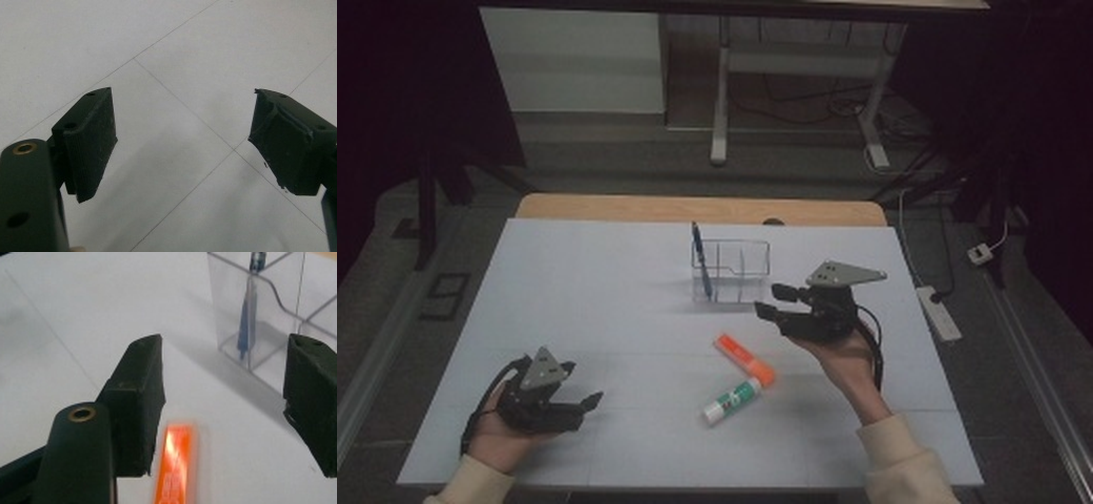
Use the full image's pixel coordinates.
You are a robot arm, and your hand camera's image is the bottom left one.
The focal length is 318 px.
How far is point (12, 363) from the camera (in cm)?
31.3
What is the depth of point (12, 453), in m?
0.241
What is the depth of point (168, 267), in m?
0.406
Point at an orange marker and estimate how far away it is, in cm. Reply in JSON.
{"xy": [174, 474], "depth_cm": 19.8}
